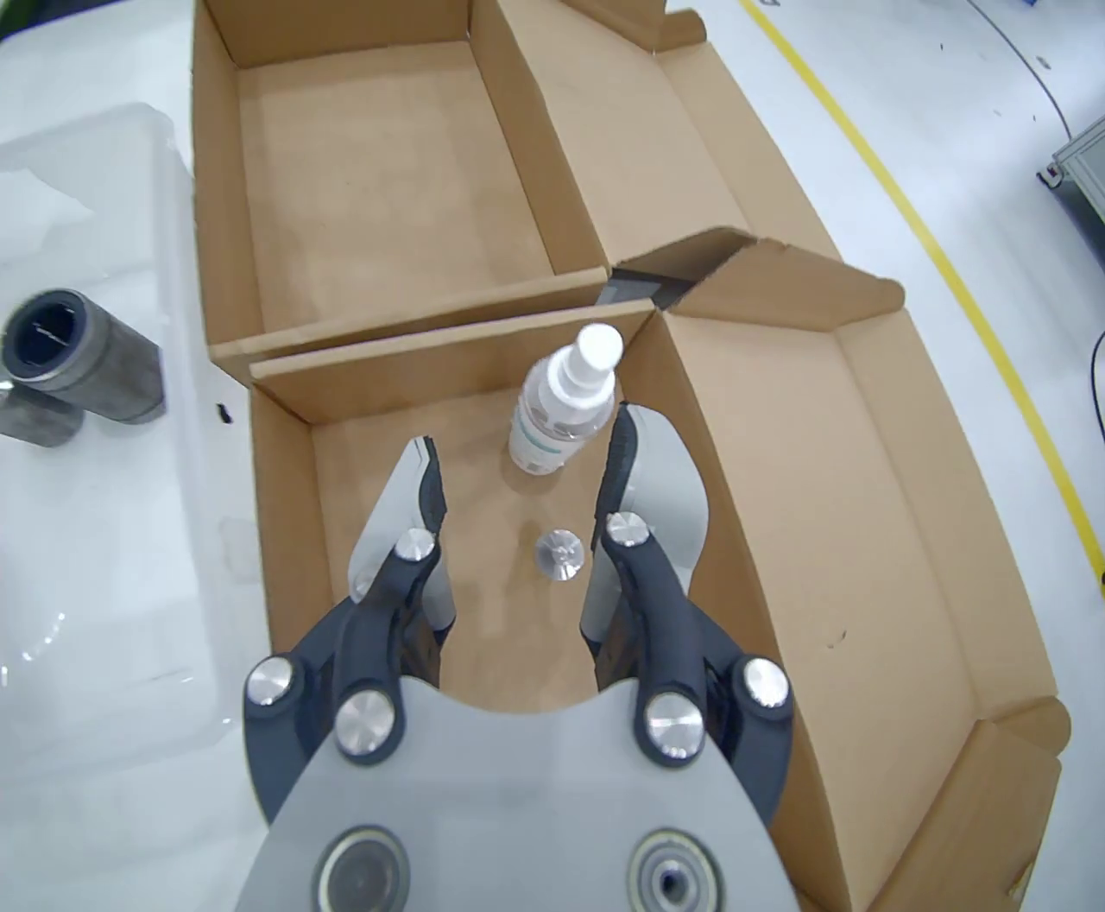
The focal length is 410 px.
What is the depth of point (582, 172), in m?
0.250
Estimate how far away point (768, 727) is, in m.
0.063
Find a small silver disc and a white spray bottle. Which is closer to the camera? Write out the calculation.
Small silver disc: pixel (561, 554), depth ≈ 24.7 cm
White spray bottle: pixel (565, 404), depth ≈ 15.6 cm
Comparison: 15.6 < 24.7
Closer: white spray bottle
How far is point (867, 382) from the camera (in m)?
0.318
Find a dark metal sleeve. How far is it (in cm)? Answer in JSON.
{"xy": [81, 357], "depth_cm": 18.6}
